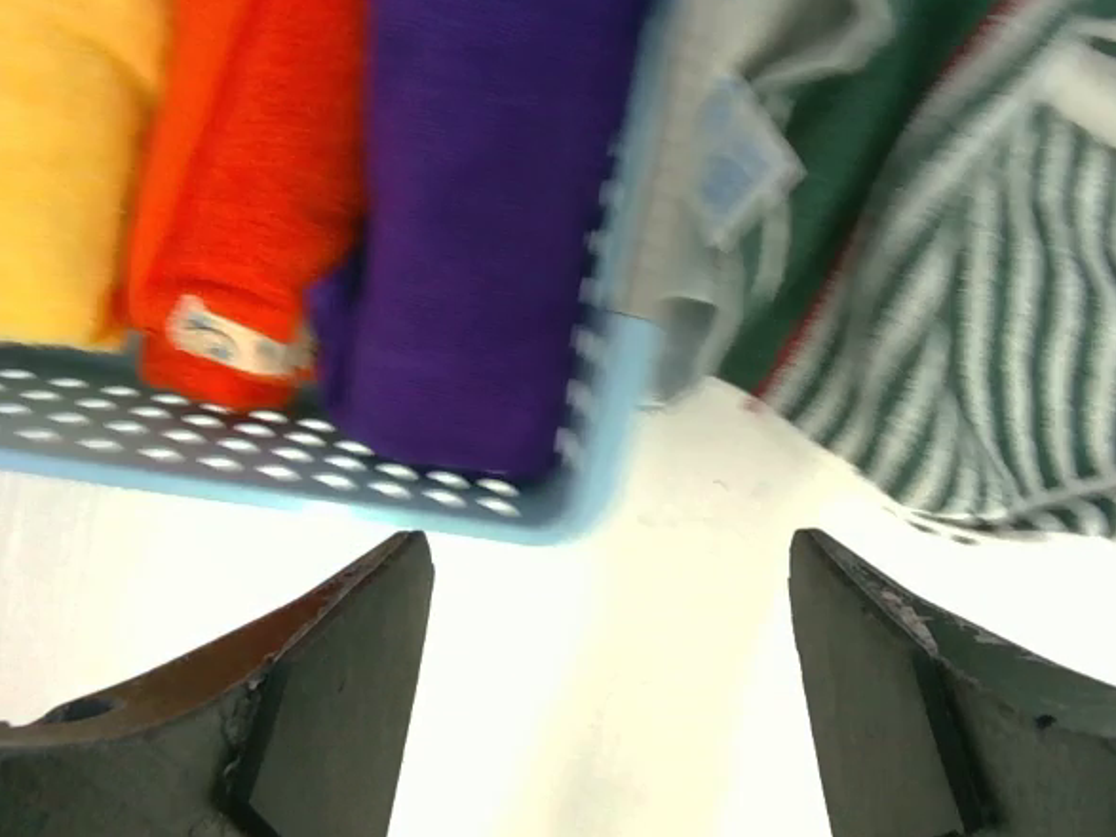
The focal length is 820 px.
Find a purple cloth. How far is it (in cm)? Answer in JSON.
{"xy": [502, 59], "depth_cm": 20.3}
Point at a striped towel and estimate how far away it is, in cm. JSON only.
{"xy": [1101, 316], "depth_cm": 30.6}
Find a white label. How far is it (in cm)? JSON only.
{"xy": [738, 147], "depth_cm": 22.6}
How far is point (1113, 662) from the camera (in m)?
0.354
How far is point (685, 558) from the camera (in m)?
0.313
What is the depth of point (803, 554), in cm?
13.6
